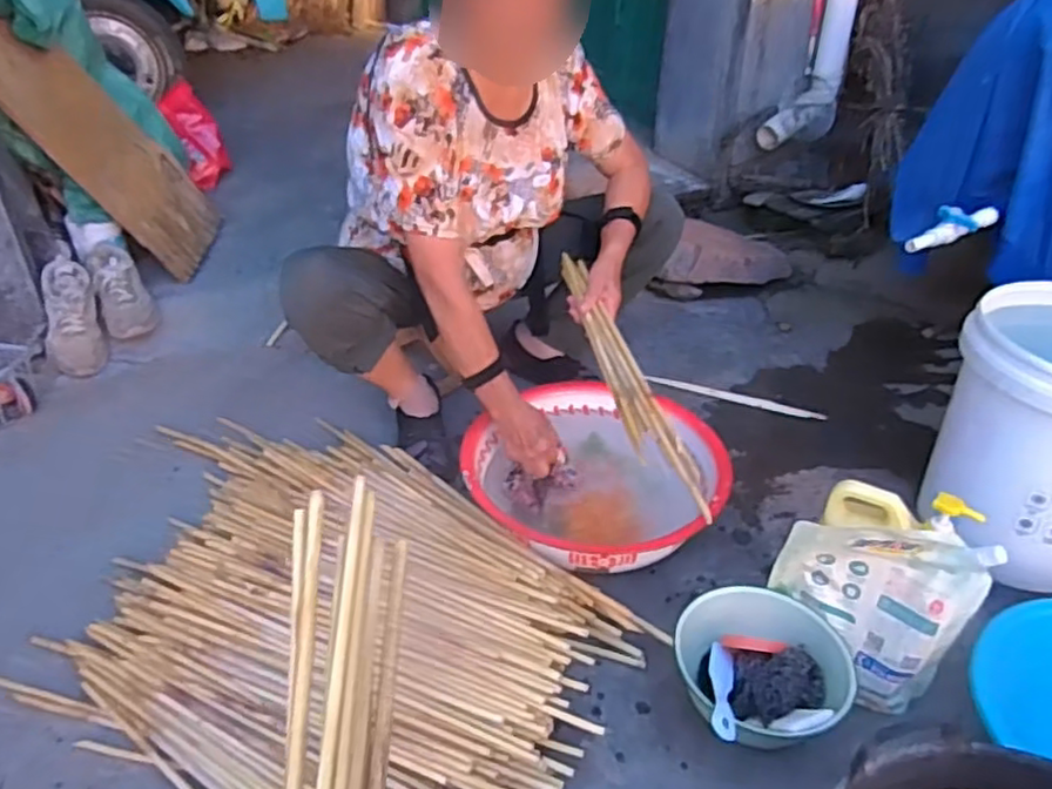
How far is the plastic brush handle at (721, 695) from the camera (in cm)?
88.8
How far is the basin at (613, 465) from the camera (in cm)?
119.1
